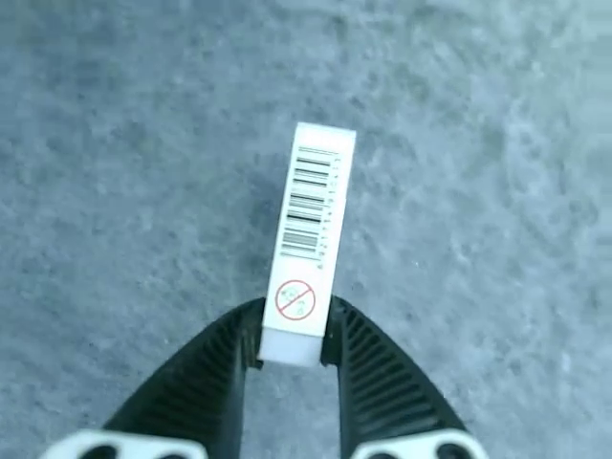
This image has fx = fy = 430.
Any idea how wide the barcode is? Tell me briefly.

The barcode measures 1.0 cm across.

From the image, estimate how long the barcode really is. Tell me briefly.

The span of the barcode along its longest direction is 2.9 cm.

